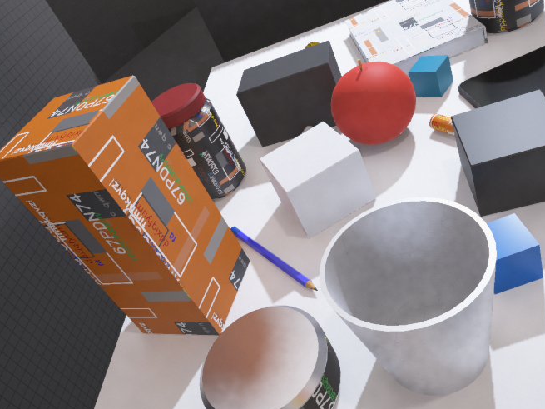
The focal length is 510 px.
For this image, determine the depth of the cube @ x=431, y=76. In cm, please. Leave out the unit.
49.2
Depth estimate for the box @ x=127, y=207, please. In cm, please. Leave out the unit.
31.1
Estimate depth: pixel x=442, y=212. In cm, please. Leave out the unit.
28.1
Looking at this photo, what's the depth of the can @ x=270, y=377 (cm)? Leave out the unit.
29.5
